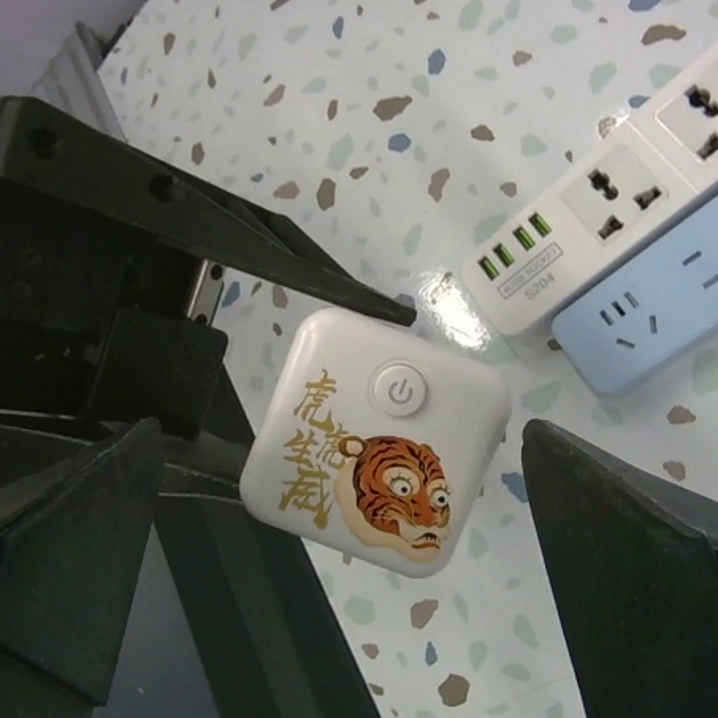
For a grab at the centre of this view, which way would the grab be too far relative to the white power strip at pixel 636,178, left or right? left
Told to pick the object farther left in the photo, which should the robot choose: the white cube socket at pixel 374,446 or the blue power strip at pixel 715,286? the white cube socket
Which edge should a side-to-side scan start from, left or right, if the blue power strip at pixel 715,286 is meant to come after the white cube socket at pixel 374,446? left
